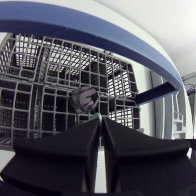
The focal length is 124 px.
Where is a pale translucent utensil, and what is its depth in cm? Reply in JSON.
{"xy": [85, 100], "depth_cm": 12.1}
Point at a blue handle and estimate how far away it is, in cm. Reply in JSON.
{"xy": [94, 32], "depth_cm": 5.4}
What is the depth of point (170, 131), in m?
0.411
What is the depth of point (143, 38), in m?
0.579
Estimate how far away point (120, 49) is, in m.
0.065
